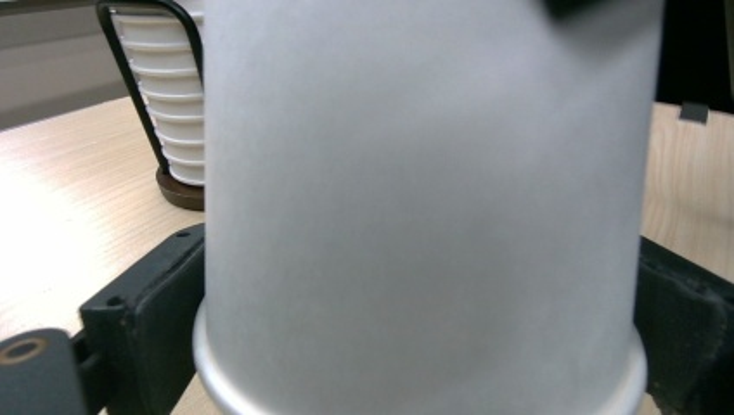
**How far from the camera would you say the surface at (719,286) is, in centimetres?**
6.2 centimetres

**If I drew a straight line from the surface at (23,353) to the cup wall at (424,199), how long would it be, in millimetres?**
64 millimetres

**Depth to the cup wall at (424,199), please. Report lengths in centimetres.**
4.6 centimetres

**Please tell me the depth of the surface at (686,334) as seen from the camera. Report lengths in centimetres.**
6.2 centimetres

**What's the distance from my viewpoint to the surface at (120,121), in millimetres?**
397 millimetres

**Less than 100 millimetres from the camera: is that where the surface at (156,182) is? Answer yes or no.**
No

